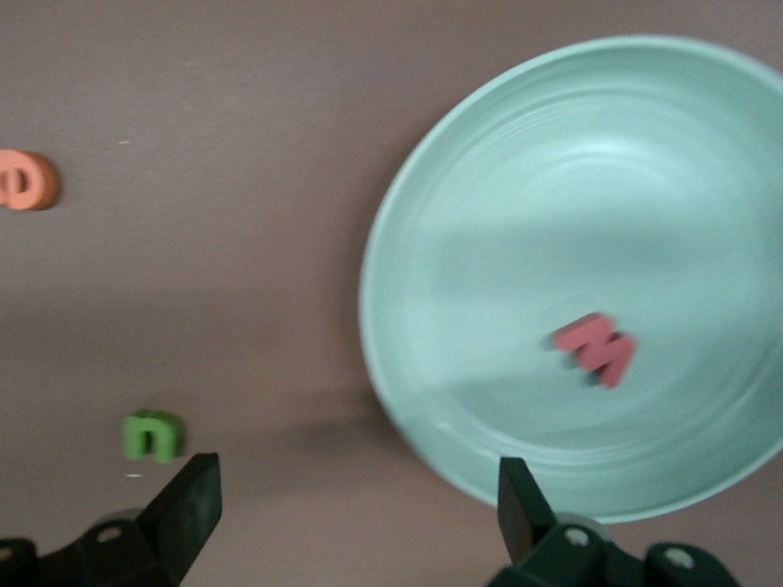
How much further along its pointing direction must the tool tip go to reach the level of the green plate at (604, 180)?
A) 0.126 meters
B) 0.044 meters
C) 0.074 meters
D) 0.213 meters
B
Align with the green plate at (604, 180): left or right?
A) left
B) right
B
camera view, up or down, to get the fingers pointed at the green plate at (604, 180)
A) up
B) down
A
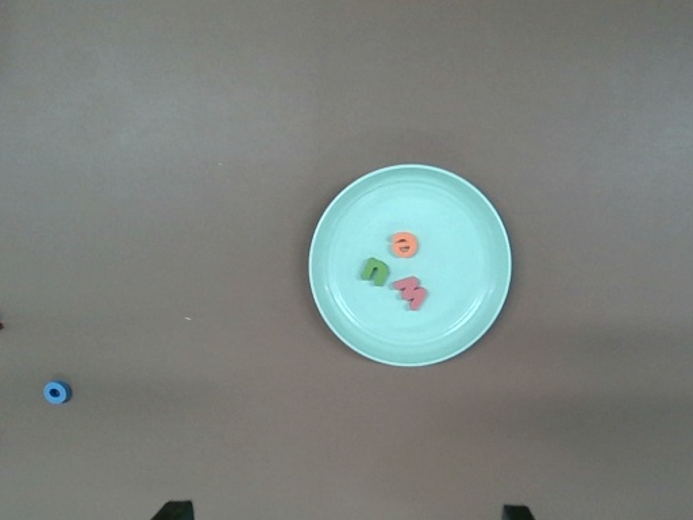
How much further along its pointing direction must the tool tip go to reach the level of the blue plate at (459, 262)?
A) 0.378 meters
B) 0.770 meters
A
Align with the blue plate at (459, 262): left or right?
A) left
B) right
B
camera view, up or down, to get the fingers pointed at the blue plate at (459, 262)
A) up
B) down
A
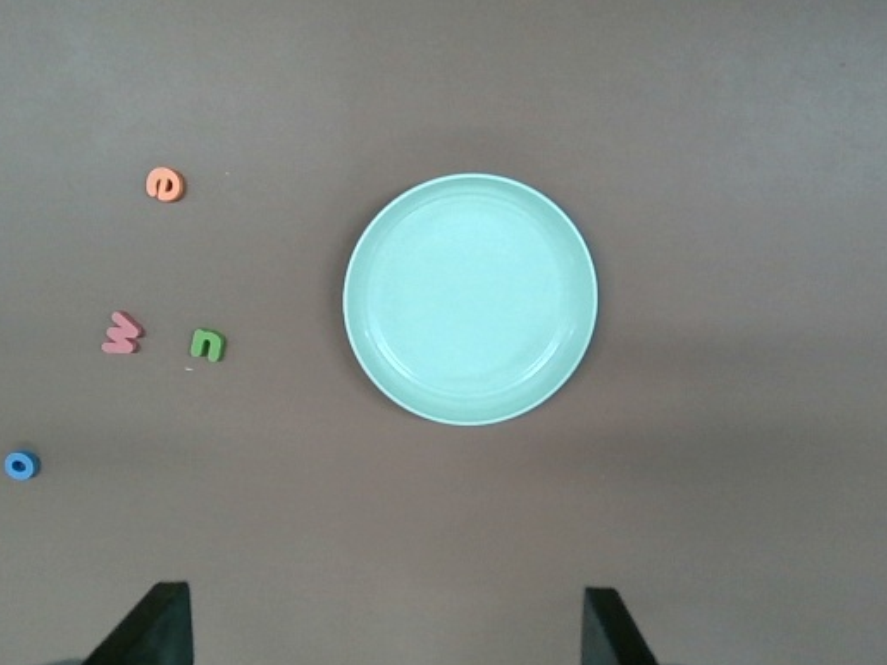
How much further along its pointing direction must the tool tip go to reach the level of the blue plate at (472, 279)?
A) 0.675 meters
B) 0.384 meters
B
Align with the blue plate at (472, 279): left or right?
A) right
B) left
A
camera view, up or down, to get the fingers pointed at the blue plate at (472, 279)
A) up
B) down
A
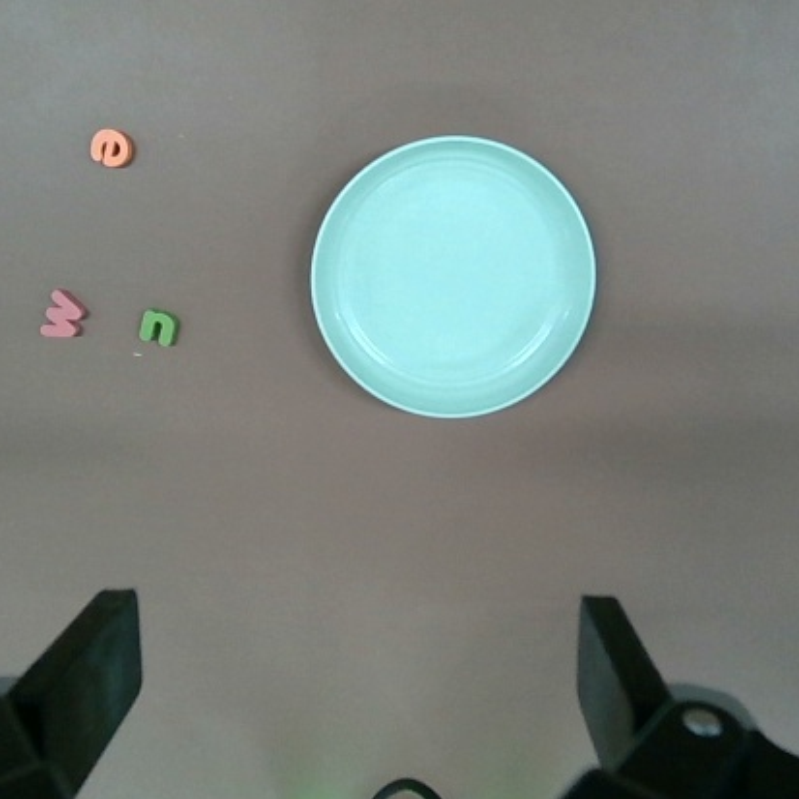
How much further along its pointing direction must the tool tip go to reach the level of the blue plate at (455, 254)?
A) 0.208 meters
B) 1.326 meters
C) 0.715 meters
D) 0.385 meters
D
Align with the blue plate at (455, 254): left or right?
A) right
B) left
A
camera view, up or down, to get the fingers pointed at the blue plate at (455, 254)
A) up
B) down
A
